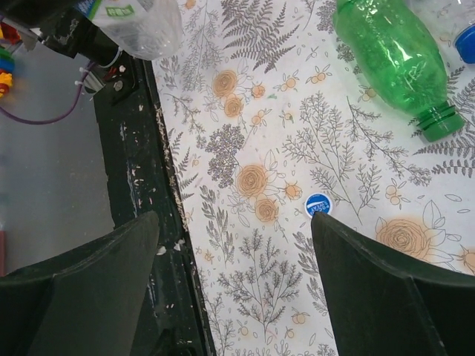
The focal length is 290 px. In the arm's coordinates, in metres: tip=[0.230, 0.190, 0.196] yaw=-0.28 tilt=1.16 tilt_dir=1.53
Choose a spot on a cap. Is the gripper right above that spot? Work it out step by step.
Cap: at (319, 202)
Going straight down, the gripper lands at: (319, 235)
Offset right in the picture ≈ 0.006 m
Offset up in the picture ≈ 0.033 m
Picture right, in the arm's axes = (cos(yaw), sin(yaw)) = (cos(-0.28), sin(-0.28)) = (0.961, -0.276)
Picture up, in the arm's axes = (-sin(yaw), cos(yaw)) = (0.276, 0.961)
Move = offset right * picture right + offset up * picture up = 0.006 * (0.961, -0.276) + 0.033 * (0.276, 0.961) = (0.015, 0.030) m
New position = tip + move = (0.230, 0.190) + (0.015, 0.030) = (0.245, 0.220) m
Distance to move = sqrt(0.015^2 + 0.030^2) = 0.034 m
Lined up (within 0.02 m)? 0.034 >= 0.02, so no
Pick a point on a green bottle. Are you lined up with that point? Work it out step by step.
Green bottle: at (393, 46)
Going straight down, the gripper lands at: (319, 235)
Offset right in the picture ≈ 0.088 m
Offset up in the picture ≈ 0.154 m
Picture right, in the arm's axes = (cos(yaw), sin(yaw)) = (cos(-0.28), sin(-0.28)) = (0.961, -0.276)
Picture up, in the arm's axes = (-sin(yaw), cos(yaw)) = (0.276, 0.961)
Move = offset right * picture right + offset up * picture up = 0.088 * (0.961, -0.276) + 0.154 * (0.276, 0.961) = (0.127, 0.124) m
New position = tip + move = (0.230, 0.190) + (0.127, 0.124) = (0.357, 0.314) m
Distance to move = sqrt(0.127^2 + 0.124^2) = 0.177 m
Lined up (within 0.02 m)? 0.177 >= 0.02, so no
